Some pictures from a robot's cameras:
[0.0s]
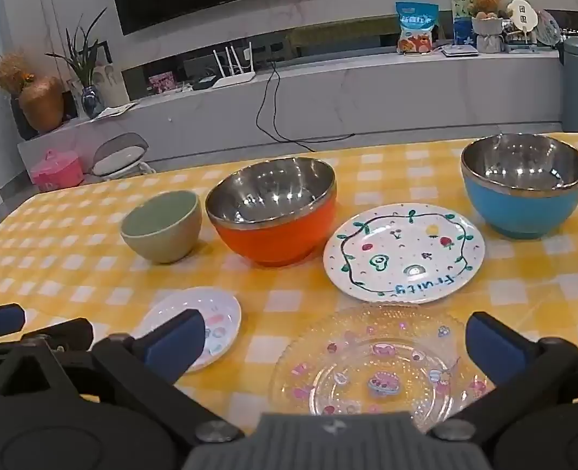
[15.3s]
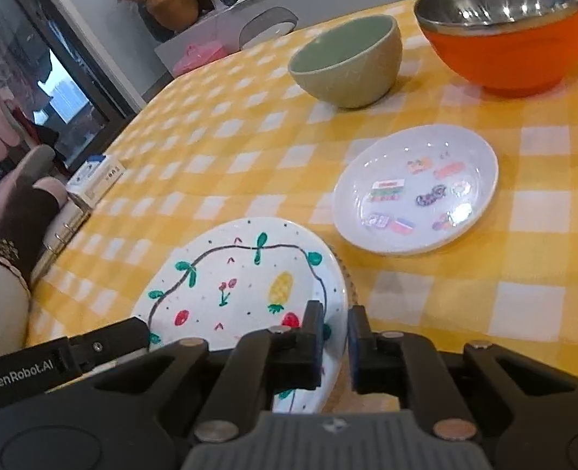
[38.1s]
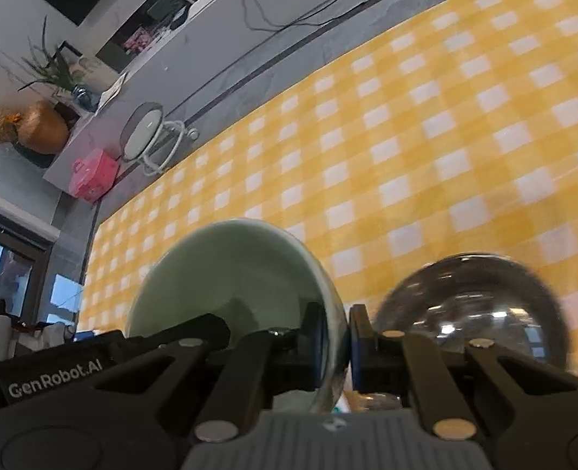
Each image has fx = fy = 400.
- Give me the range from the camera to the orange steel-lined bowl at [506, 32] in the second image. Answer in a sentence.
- Looking through the camera, the orange steel-lined bowl at [506, 32] in the second image is about 0.6 feet away.
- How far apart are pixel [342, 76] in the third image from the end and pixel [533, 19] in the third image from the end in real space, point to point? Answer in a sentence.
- Measured point to point, pixel [342, 76] in the third image from the end and pixel [533, 19] in the third image from the end are 3.0 feet apart.
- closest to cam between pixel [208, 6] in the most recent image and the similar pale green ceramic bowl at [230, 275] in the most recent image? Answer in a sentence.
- When pixel [208, 6] in the most recent image and the similar pale green ceramic bowl at [230, 275] in the most recent image are compared by distance to the camera, the closer is the similar pale green ceramic bowl at [230, 275] in the most recent image.
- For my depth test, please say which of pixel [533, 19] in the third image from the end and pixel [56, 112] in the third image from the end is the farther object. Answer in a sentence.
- Of pixel [533, 19] in the third image from the end and pixel [56, 112] in the third image from the end, the more remote from the camera is pixel [56, 112] in the third image from the end.
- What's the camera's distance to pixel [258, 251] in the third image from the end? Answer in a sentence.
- Pixel [258, 251] in the third image from the end sits 1.2 feet from the camera.
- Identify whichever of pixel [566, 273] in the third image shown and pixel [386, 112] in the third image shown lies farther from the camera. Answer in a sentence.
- Out of pixel [566, 273] in the third image shown and pixel [386, 112] in the third image shown, the one further from the camera is pixel [386, 112] in the third image shown.
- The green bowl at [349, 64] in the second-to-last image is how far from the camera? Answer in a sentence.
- Seen from the camera, the green bowl at [349, 64] in the second-to-last image lies at a depth of 0.9 feet.
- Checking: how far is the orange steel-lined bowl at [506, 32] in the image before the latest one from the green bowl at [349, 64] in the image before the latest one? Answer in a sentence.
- The 3D distance between the orange steel-lined bowl at [506, 32] in the image before the latest one and the green bowl at [349, 64] in the image before the latest one comes to 0.4 feet.
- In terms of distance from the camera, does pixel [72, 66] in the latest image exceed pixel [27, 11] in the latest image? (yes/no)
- Yes
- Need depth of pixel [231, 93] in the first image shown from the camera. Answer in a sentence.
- The z-distance from the camera to pixel [231, 93] in the first image shown is 5.7 feet.
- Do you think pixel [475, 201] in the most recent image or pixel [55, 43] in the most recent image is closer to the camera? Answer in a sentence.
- Of the two, pixel [475, 201] in the most recent image and pixel [55, 43] in the most recent image, the one nearest the camera is pixel [475, 201] in the most recent image.
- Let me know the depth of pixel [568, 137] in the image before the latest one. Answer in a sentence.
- Pixel [568, 137] in the image before the latest one lies at roughly 0.6 feet from the camera.
